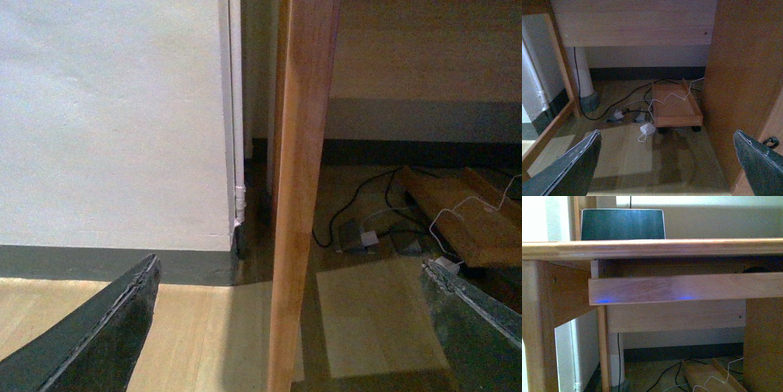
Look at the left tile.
From the wrist camera, does the wooden desk leg @ (x=297, y=197) show up left or right of the gripper? -> right
Guess how far the wooden desk leg @ (x=297, y=197) is from the lens. (Unit: inches) -> approx. 13.3 in
